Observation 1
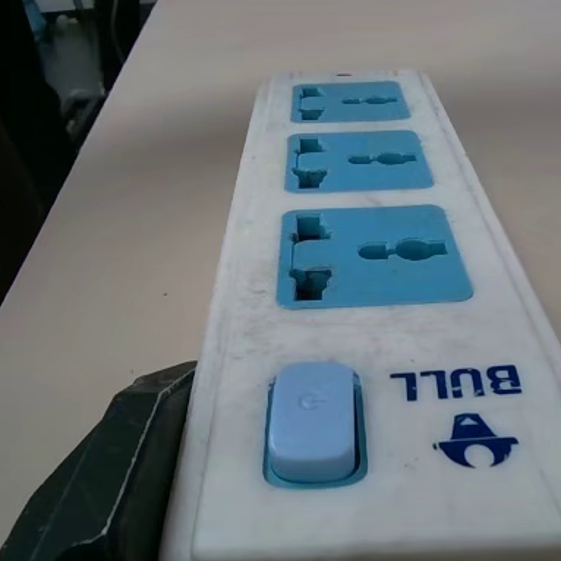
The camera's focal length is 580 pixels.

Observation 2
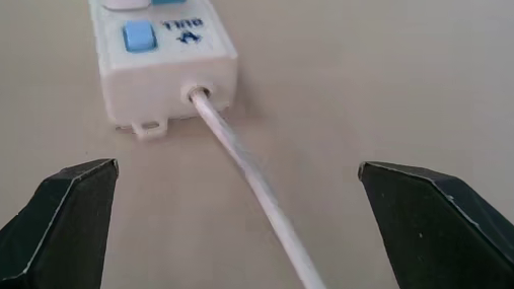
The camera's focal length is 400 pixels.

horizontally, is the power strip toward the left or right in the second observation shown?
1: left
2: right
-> 1
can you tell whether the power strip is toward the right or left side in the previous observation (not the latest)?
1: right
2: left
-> 1
